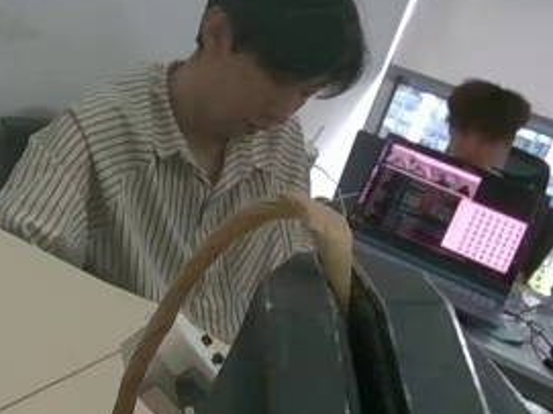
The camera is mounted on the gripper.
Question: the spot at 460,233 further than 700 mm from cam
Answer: yes

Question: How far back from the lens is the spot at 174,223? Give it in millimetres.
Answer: approximately 1041 mm

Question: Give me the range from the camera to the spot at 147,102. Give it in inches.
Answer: approximately 40.0 in

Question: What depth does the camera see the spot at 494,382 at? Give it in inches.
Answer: approximately 2.8 in

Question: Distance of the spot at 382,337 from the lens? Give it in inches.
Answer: approximately 2.9 in

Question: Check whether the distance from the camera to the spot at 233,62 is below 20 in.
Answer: no

